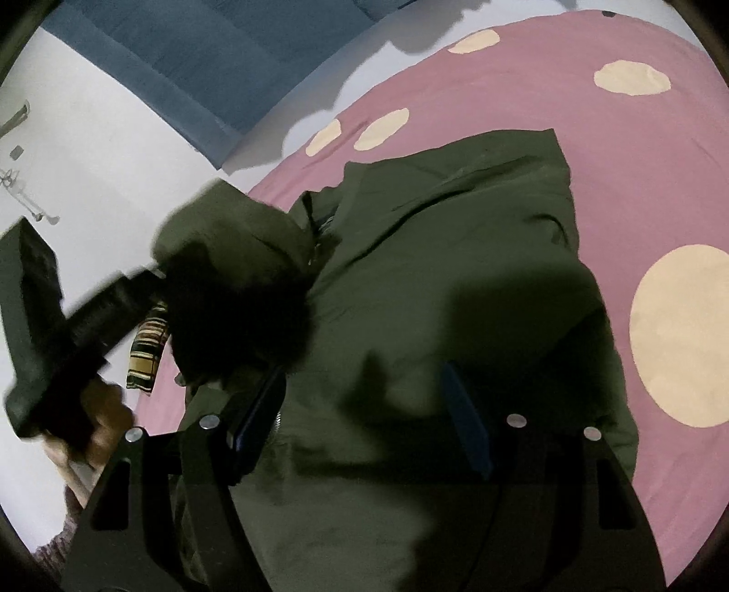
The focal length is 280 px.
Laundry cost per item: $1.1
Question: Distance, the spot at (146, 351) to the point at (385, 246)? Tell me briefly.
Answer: Estimated: 863 mm.

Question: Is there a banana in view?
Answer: No, there is no banana in view.

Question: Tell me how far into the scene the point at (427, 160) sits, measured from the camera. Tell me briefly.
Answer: Depth: 248 mm.

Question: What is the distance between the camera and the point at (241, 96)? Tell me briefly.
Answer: About 570 mm.

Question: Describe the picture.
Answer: A dark green fabric item lies on a pink cloth with big cream dots, with black gripper parts in front, a hand at the left, and blue-grey fabric against a white wall behind.

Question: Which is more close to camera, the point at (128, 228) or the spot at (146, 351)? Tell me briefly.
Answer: The spot at (146, 351), it seems.

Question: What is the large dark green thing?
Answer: It is a piece of dark green fabric, possibly a garment or a bag.

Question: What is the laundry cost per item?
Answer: The laundry cost is $1.1 per item.

